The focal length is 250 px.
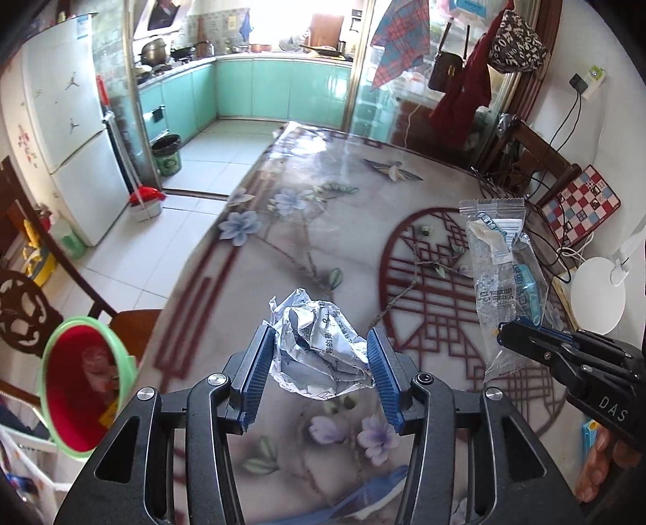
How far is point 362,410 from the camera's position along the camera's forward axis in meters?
0.206

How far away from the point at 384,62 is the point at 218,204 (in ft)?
3.981

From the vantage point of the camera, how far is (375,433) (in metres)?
0.192

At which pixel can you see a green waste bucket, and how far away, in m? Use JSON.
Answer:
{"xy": [167, 156], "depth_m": 1.451}

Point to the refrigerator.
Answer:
[76, 133]

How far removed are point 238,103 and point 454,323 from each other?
2803mm

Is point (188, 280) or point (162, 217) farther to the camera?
point (162, 217)

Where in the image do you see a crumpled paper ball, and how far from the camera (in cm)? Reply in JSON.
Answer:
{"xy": [319, 347], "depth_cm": 10.1}

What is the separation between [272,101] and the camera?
212.8cm

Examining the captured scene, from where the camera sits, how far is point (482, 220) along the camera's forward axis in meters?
0.131

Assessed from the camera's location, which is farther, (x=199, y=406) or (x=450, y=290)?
(x=450, y=290)

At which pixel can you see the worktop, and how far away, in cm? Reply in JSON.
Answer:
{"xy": [424, 242], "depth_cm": 35.3}

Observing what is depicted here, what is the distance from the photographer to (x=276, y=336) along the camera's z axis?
0.366 ft

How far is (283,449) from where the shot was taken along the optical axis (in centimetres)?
17.6

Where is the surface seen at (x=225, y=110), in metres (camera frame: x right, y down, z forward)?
(-1.026, -1.714, 2.221)

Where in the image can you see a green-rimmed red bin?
(82, 384)

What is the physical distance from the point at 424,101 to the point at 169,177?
1.772 m

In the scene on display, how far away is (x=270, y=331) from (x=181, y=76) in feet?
7.776

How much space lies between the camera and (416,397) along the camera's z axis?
72 mm

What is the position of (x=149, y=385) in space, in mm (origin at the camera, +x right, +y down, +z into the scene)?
(-172, 122, 187)

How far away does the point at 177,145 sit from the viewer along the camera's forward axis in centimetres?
146.9

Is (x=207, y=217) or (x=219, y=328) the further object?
(x=207, y=217)
